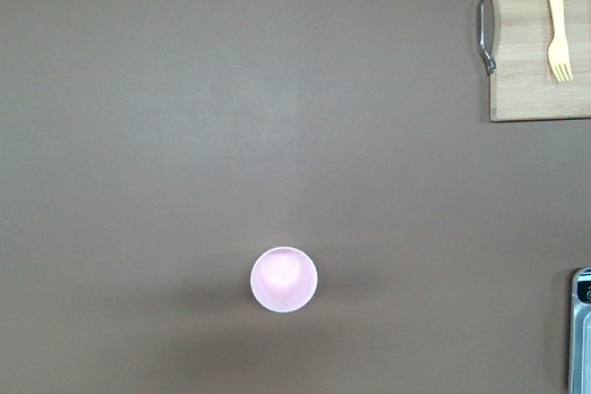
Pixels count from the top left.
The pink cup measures 8 cm across.
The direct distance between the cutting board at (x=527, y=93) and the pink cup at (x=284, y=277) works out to 39 cm.
